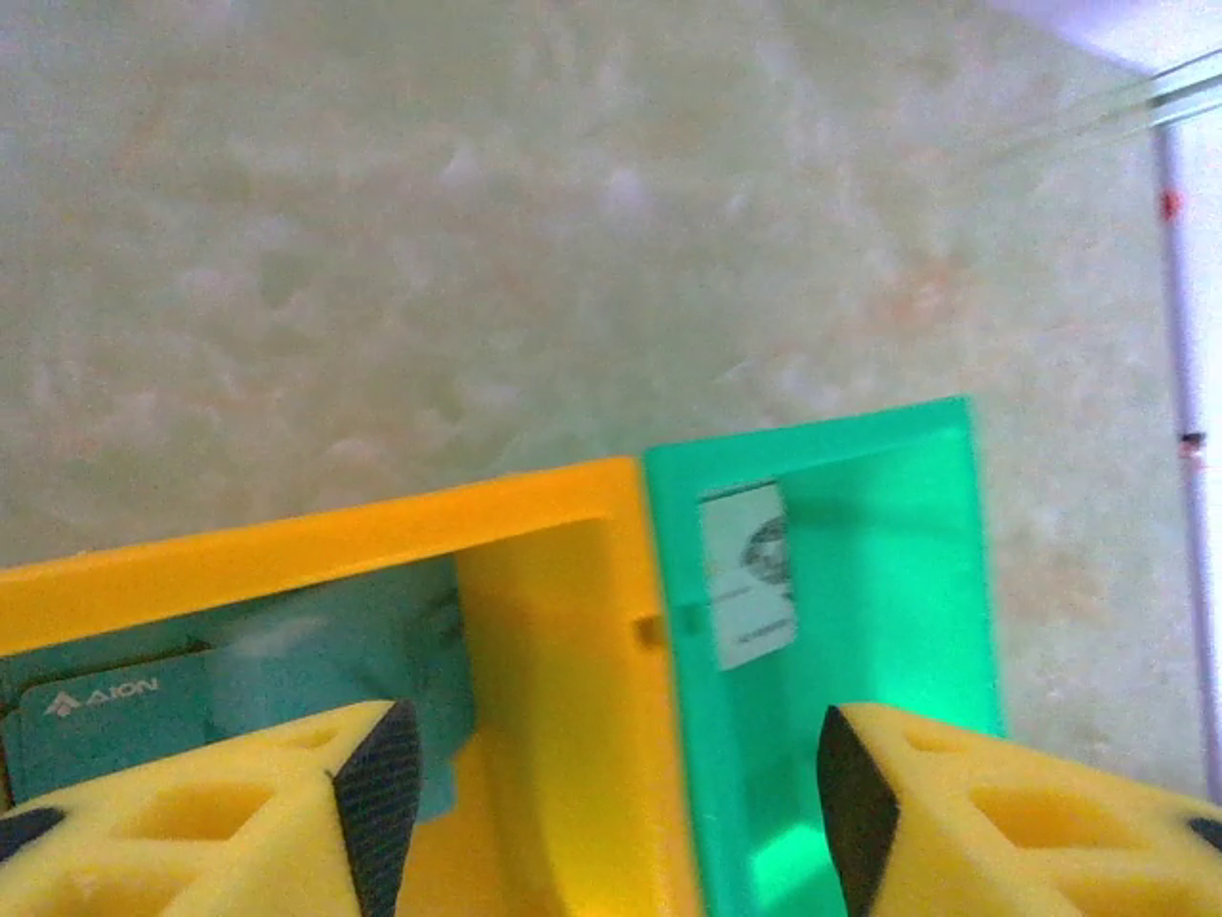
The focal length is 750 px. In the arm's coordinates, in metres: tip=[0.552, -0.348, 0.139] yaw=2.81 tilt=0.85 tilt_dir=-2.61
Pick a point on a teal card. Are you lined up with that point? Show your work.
Teal card: at (115, 723)
Spot straight below the gripper: (363, 614)
Gap right in the image ≈ -0.050 m
Gap up in the image ≈ -0.018 m
Image right, in the arm's axes = (cos(yaw), sin(yaw)) = (cos(2.81), sin(2.81)) = (-0.946, 0.326)
Image up, in the arm's axes = (-sin(yaw), cos(yaw)) = (-0.326, -0.946)
Move = gap right · image right + gap up · image up = -0.050 · (-0.946, 0.326) + (-0.018) · (-0.326, -0.946) = (0.053, 0.001) m
New position = tip + move = (0.552, -0.348) + (0.053, 0.001) = (0.605, -0.347) m
Length of the move = √(0.053² + 0.001²) = 0.053 m
Lined up (within 0.02 m)? 0.053 ≥ 0.02, so no
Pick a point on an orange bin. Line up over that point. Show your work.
Orange bin: at (554, 648)
Spot straight below the gripper: (363, 614)
Gap right in the image ≈ 0.028 m
Gap up in the image ≈ -0.005 m
Image right, in the arm's axes = (cos(yaw), sin(yaw)) = (cos(2.81), sin(2.81)) = (-0.946, 0.326)
Image up, in the arm's axes = (-sin(yaw), cos(yaw)) = (-0.326, -0.946)
Move = gap right · image right + gap up · image up = 0.028 · (-0.946, 0.326) + (-0.005) · (-0.326, -0.946) = (-0.025, 0.014) m
New position = tip + move = (0.552, -0.348) + (-0.025, 0.014) = (0.527, -0.334) m
Length of the move = √((-0.025)² + 0.014²) = 0.029 m
Lined up before the move (within 0.02 m)? 0.029 ≥ 0.02, so no
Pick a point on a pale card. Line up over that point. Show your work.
Pale card: at (751, 574)
Spot straight below the gripper: (363, 614)
Gap right in the image ≈ 0.129 m
Gap up in the image ≈ 0.006 m
Image right, in the arm's axes = (cos(yaw), sin(yaw)) = (cos(2.81), sin(2.81)) = (-0.946, 0.326)
Image up, in the arm's axes = (-sin(yaw), cos(yaw)) = (-0.326, -0.946)
Move = gap right · image right + gap up · image up = 0.129 · (-0.946, 0.326) + 0.006 · (-0.326, -0.946) = (-0.124, 0.036) m
New position = tip + move = (0.552, -0.348) + (-0.124, 0.036) = (0.428, -0.312) m
Length of the move = √((-0.124)² + 0.036²) = 0.129 m
Lined up before the move (within 0.02 m)? 0.129 ≥ 0.02, so no
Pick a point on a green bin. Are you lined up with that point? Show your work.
Green bin: at (900, 574)
Spot straight below the gripper: (363, 614)
Gap right in the image ≈ 0.153 m
Gap up in the image ≈ 0.008 m
Image right, in the arm's axes = (cos(yaw), sin(yaw)) = (cos(2.81), sin(2.81)) = (-0.946, 0.326)
Image up, in the arm's axes = (-sin(yaw), cos(yaw)) = (-0.326, -0.946)
Move = gap right · image right + gap up · image up = 0.153 · (-0.946, 0.326) + 0.008 · (-0.326, -0.946) = (-0.147, 0.042) m
New position = tip + move = (0.552, -0.348) + (-0.147, 0.042) = (0.405, -0.306) m
Length of the move = √((-0.147)² + 0.042²) = 0.153 m
Lined up (within 0.02 m)? 0.153 ≥ 0.02, so no
